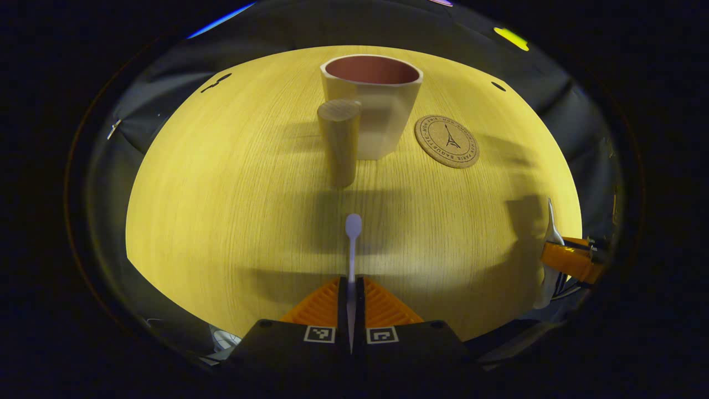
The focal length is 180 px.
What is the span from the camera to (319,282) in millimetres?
141

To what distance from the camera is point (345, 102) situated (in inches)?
3.04

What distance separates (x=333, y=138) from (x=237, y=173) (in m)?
0.151

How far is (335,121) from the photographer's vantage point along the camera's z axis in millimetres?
74

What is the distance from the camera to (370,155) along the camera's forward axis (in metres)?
0.165

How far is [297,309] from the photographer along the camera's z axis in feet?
0.289

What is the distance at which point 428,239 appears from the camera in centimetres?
15.2

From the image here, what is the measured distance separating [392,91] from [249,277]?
0.696 ft

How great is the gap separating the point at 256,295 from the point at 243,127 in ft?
0.797

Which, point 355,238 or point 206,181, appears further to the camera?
point 206,181

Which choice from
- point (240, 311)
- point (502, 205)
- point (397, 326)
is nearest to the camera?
point (397, 326)

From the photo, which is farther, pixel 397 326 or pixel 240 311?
pixel 240 311

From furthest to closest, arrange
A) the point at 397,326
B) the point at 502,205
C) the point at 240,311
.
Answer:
1. the point at 502,205
2. the point at 240,311
3. the point at 397,326

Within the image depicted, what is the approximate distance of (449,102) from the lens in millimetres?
210

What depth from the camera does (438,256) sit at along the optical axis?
0.147 metres

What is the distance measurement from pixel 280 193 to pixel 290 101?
164 millimetres

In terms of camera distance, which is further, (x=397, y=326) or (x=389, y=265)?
(x=389, y=265)

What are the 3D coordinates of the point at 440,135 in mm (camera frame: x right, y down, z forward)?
(106, -95, 184)

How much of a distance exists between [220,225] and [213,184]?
0.063 metres

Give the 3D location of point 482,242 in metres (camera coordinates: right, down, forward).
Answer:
(0.139, 0.047, 0.149)

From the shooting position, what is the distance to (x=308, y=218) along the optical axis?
158 mm

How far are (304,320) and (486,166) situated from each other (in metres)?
0.256

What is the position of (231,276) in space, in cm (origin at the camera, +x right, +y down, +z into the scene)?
(-12.8, 8.6, 13.9)
